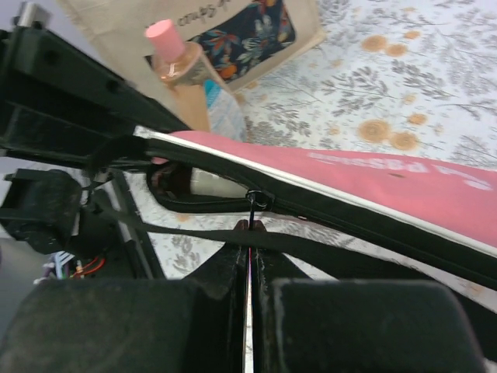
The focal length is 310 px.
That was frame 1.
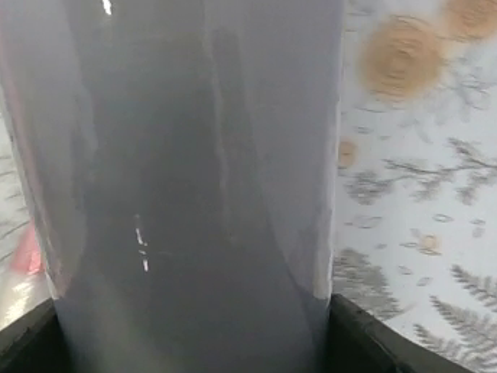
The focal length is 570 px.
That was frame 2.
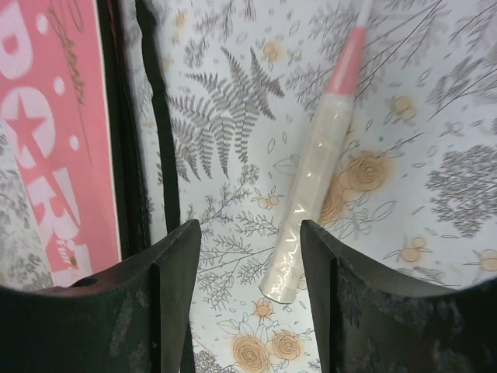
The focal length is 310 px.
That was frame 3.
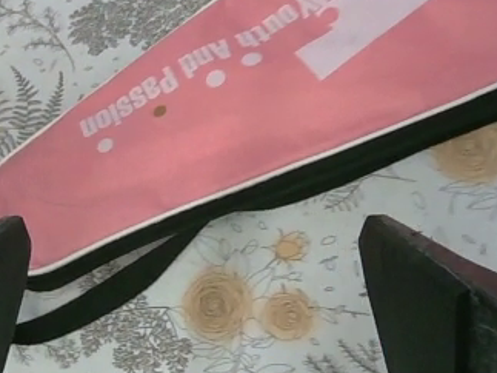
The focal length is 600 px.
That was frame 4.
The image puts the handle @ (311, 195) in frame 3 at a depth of 22.0cm.
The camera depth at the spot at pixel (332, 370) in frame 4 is 33.2cm.
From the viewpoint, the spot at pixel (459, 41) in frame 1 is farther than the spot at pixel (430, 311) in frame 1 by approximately 40.2cm.
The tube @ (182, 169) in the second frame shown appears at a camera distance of 8.9cm.
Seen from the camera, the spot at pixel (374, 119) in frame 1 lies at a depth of 41.3cm.
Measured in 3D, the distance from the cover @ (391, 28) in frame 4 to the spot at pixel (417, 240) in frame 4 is 24.3cm.
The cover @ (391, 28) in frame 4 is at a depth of 34.4cm.
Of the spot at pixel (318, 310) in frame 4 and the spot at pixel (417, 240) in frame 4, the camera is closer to the spot at pixel (417, 240) in frame 4.
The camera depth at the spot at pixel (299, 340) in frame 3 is 26.9cm.
